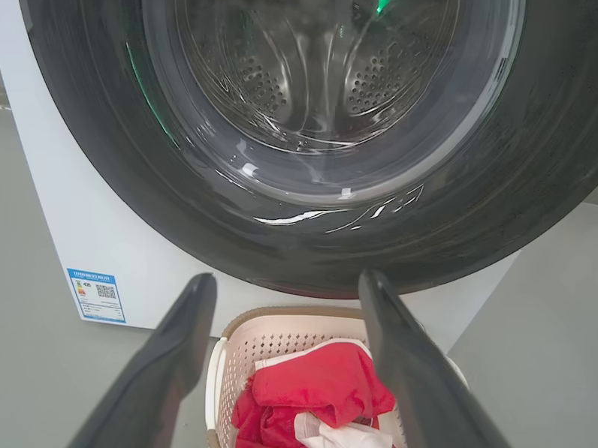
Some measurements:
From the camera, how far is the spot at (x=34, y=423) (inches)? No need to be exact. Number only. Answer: 17
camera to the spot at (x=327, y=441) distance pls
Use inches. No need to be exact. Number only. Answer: 16
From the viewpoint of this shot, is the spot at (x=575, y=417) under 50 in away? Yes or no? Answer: Yes
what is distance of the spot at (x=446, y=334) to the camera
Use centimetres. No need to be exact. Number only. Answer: 52
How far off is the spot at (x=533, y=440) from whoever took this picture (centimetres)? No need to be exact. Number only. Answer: 54
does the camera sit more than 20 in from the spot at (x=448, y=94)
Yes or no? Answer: No
